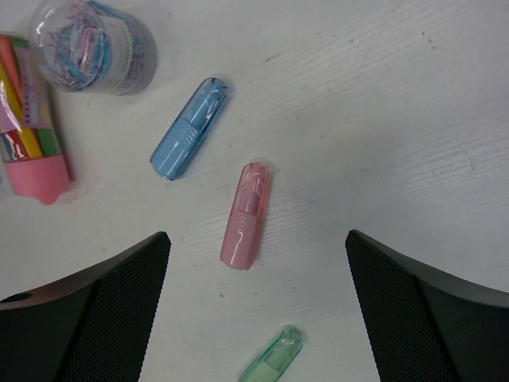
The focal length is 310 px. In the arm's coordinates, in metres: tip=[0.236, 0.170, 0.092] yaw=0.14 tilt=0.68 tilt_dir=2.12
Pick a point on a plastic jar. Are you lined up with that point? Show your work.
Plastic jar: pixel (91, 44)
Going straight down, the gripper lands at: (295, 191)
Gap right in the picture ≈ -0.121 m
Gap up in the picture ≈ 0.098 m
Picture right, in the arm's axes = (cos(yaw), sin(yaw)) = (cos(0.14), sin(0.14)) = (0.990, 0.140)
Picture up, in the arm's axes = (-sin(yaw), cos(yaw)) = (-0.140, 0.990)
Move = gap right × picture right + gap up × picture up = -0.121 × (0.990, 0.140) + 0.098 × (-0.140, 0.990) = (-0.134, 0.080) m
New position = tip + move = (0.236, 0.170) + (-0.134, 0.080) = (0.102, 0.250) m
Distance to move = √((-0.134)² + 0.080²) = 0.156 m
Lined up (within 0.02 m)? 0.156 ≥ 0.02, so no
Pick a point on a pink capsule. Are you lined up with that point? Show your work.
Pink capsule: pixel (247, 216)
Going straight down, the gripper lands at: (295, 191)
Gap right in the picture ≈ -0.032 m
Gap up in the picture ≈ -0.018 m
Picture right, in the arm's axes = (cos(yaw), sin(yaw)) = (cos(0.14), sin(0.14)) = (0.990, 0.140)
Picture up, in the arm's axes = (-sin(yaw), cos(yaw)) = (-0.140, 0.990)
Move = gap right × picture right + gap up × picture up = -0.032 × (0.990, 0.140) + (-0.018) × (-0.140, 0.990) = (-0.029, -0.022) m
New position = tip + move = (0.236, 0.170) + (-0.029, -0.022) = (0.207, 0.148) m
Distance to move = √((-0.029)² + (-0.022)²) = 0.036 m
Lined up (within 0.02 m)? 0.036 ≥ 0.02, so no
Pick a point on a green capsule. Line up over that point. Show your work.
Green capsule: pixel (272, 362)
Going straight down, the gripper lands at: (295, 191)
Gap right in the picture ≈ -0.013 m
Gap up in the picture ≈ -0.147 m
Picture right, in the arm's axes = (cos(yaw), sin(yaw)) = (cos(0.14), sin(0.14)) = (0.990, 0.140)
Picture up, in the arm's axes = (-sin(yaw), cos(yaw)) = (-0.140, 0.990)
Move = gap right × picture right + gap up × picture up = -0.013 × (0.990, 0.140) + (-0.147) × (-0.140, 0.990) = (0.008, -0.147) m
New position = tip + move = (0.236, 0.170) + (0.008, -0.147) = (0.244, 0.023) m
Distance to move = √(0.008² + (-0.147)²) = 0.147 m
Lined up before the move (within 0.02 m)? 0.147 ≥ 0.02, so no
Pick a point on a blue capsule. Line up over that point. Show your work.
Blue capsule: pixel (189, 128)
Going straight down, the gripper lands at: (295, 191)
Gap right in the picture ≈ -0.074 m
Gap up in the picture ≈ 0.045 m
Picture right, in the arm's axes = (cos(yaw), sin(yaw)) = (cos(0.14), sin(0.14)) = (0.990, 0.140)
Picture up, in the arm's axes = (-sin(yaw), cos(yaw)) = (-0.140, 0.990)
Move = gap right × picture right + gap up × picture up = -0.074 × (0.990, 0.140) + 0.045 × (-0.140, 0.990) = (-0.080, 0.034) m
New position = tip + move = (0.236, 0.170) + (-0.080, 0.034) = (0.156, 0.204) m
Distance to move = √((-0.080)² + 0.034²) = 0.087 m
Lined up before the move (within 0.02 m)? 0.087 ≥ 0.02, so no
